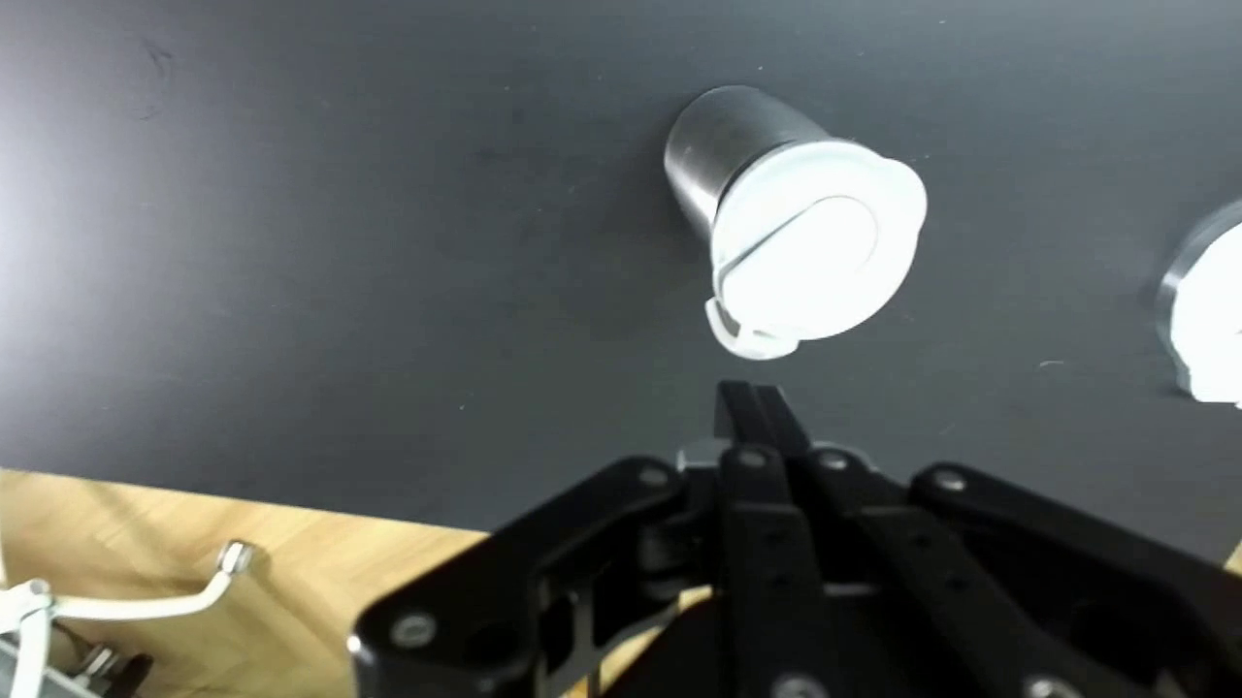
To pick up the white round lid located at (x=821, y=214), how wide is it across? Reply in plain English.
I'd estimate 8.6 cm.

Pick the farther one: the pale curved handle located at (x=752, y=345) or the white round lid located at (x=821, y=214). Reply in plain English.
Probably the pale curved handle.

